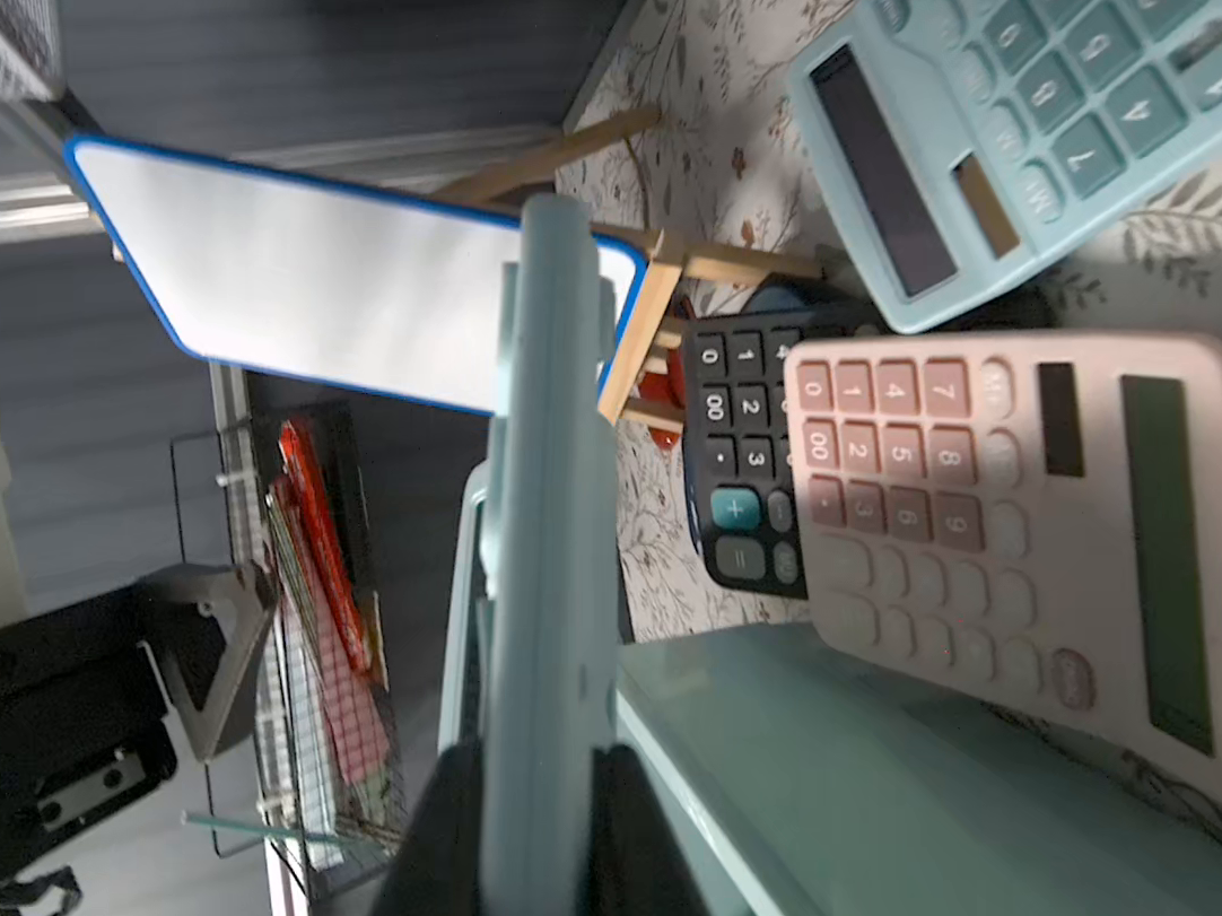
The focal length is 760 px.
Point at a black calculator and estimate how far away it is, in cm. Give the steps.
Position in the image: (741, 494)
Opposite edges: (711, 576), (793, 309)
Span in the image = √((793 - 711)² + (576 - 309)²) = 279 px
Physical span ≈ 12.2 cm
Depth = focal length × physical span / span in the image = 760 × 12.2 / 279 = 33.2 cm
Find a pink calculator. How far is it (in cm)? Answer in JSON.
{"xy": [1027, 474], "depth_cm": 24.3}
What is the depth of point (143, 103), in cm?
62.9
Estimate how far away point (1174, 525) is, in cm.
20.6
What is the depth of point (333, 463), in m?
0.66
